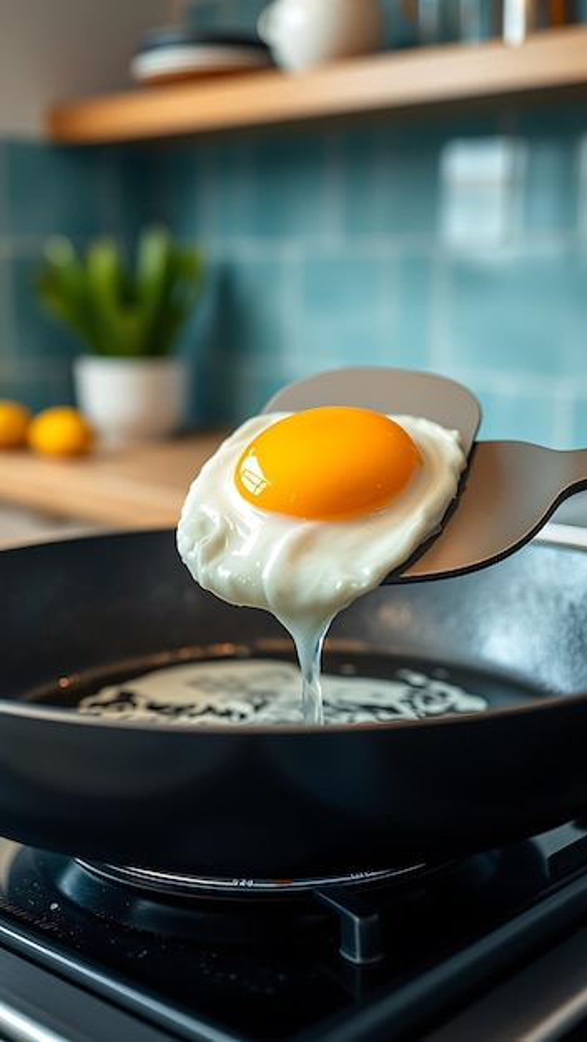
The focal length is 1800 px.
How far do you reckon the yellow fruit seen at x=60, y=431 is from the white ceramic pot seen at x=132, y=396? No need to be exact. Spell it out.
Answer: Fifteen centimetres.
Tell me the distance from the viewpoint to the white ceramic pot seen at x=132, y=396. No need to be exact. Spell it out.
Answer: One hundred ninety-six centimetres.
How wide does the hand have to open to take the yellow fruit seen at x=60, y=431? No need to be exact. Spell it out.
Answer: Seven centimetres.
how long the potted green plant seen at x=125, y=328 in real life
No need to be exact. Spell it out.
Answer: Twenty-two centimetres.
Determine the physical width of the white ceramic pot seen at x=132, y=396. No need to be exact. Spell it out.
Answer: Twelve centimetres.
